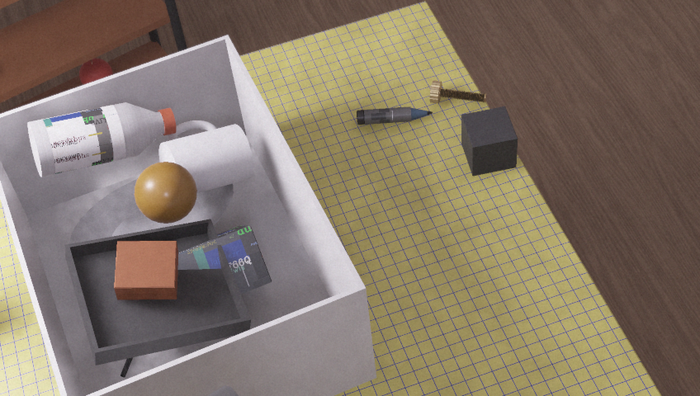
Depth of the bolt at 453,94 from the viewer, in metres?
Answer:
1.47
Depth of the bottle at 96,136 from the viewer, in metres?
Answer:
1.27
Depth of the spot at 300,149 from the viewer, in metres?
Answer:
1.46
